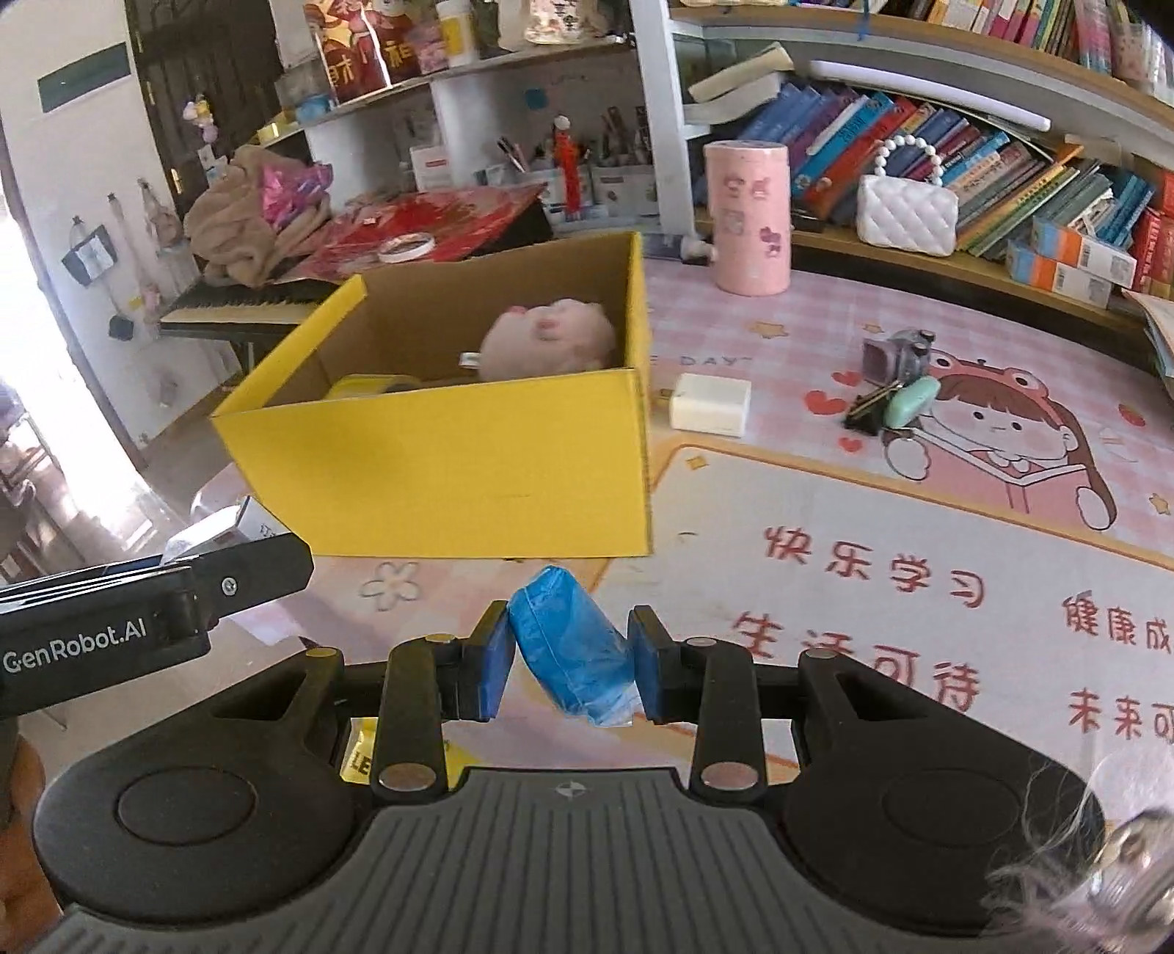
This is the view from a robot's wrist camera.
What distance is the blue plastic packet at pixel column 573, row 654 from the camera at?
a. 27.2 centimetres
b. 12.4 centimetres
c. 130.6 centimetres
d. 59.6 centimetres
b.
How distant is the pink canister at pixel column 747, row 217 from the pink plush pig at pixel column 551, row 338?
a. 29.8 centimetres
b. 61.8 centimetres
a.
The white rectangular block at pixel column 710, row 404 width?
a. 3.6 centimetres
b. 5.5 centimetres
b.
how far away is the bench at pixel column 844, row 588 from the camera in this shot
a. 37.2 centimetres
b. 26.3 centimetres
b.
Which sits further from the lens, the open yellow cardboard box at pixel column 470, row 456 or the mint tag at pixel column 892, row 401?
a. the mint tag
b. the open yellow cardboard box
a.
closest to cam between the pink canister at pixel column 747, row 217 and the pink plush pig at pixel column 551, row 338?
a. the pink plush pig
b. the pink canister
a.
